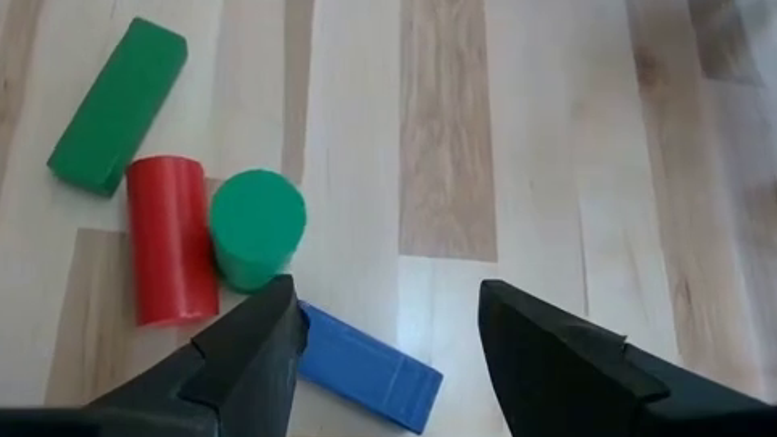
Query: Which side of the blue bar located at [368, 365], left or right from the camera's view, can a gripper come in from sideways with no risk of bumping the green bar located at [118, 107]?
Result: right
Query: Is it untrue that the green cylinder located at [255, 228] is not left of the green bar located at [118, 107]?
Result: no
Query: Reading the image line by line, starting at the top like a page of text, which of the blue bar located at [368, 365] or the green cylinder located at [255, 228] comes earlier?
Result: the green cylinder
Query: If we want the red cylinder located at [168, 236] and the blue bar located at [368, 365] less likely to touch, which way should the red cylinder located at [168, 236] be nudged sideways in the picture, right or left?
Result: left
